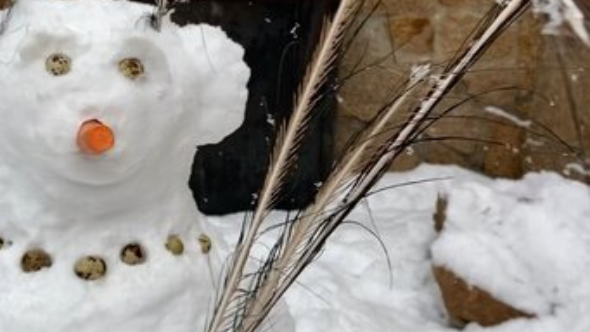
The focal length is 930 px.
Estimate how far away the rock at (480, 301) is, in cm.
199.6
